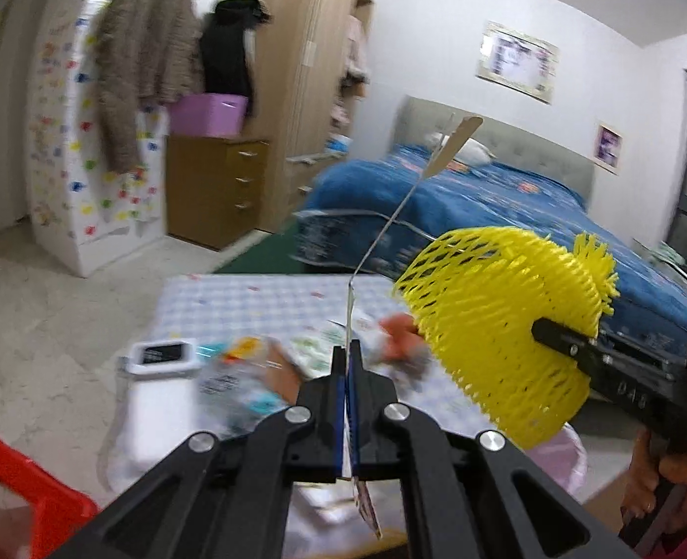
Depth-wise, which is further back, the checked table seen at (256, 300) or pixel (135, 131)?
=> pixel (135, 131)
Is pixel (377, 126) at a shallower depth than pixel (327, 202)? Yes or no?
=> no
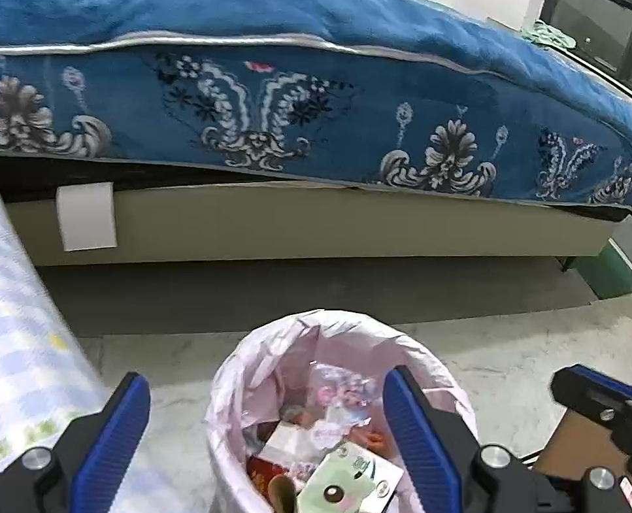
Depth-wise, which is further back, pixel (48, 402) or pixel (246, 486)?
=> pixel (246, 486)
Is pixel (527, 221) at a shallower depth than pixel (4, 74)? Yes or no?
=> no
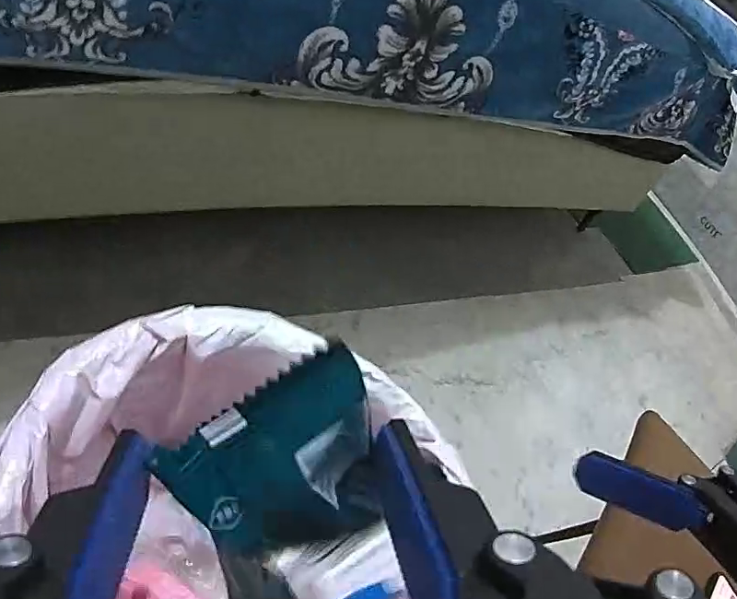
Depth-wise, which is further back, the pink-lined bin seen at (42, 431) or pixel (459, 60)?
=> pixel (459, 60)
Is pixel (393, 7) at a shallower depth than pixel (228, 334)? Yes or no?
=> no
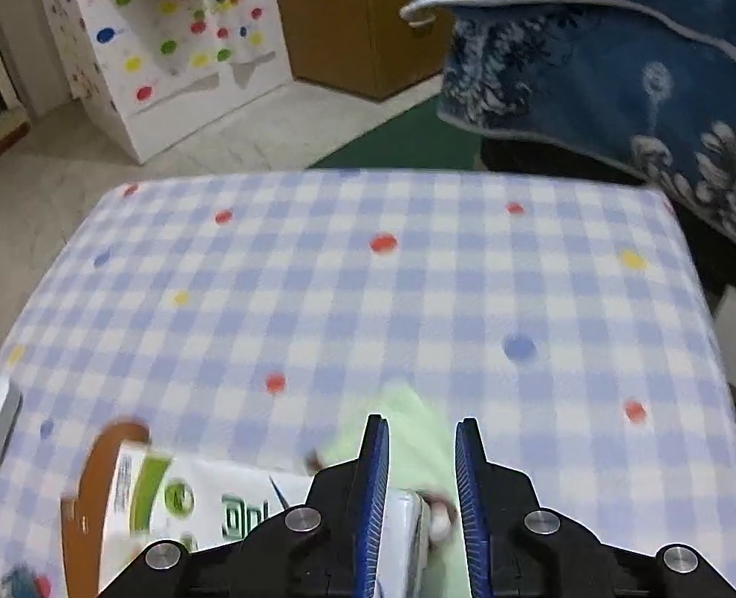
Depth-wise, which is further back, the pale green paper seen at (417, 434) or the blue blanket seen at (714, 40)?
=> the blue blanket
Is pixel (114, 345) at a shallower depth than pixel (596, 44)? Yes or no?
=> yes
